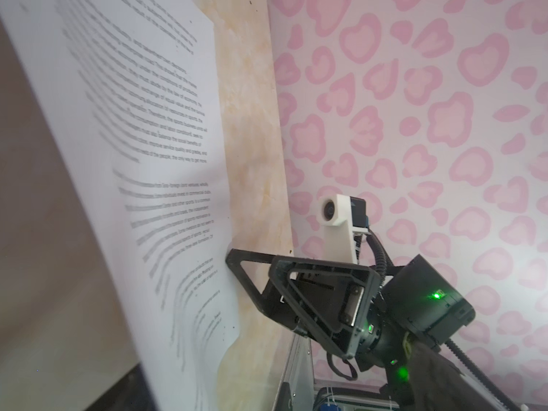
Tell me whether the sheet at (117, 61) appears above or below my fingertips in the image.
above
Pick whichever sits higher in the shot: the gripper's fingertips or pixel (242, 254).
pixel (242, 254)
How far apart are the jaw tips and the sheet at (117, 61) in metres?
0.172 m
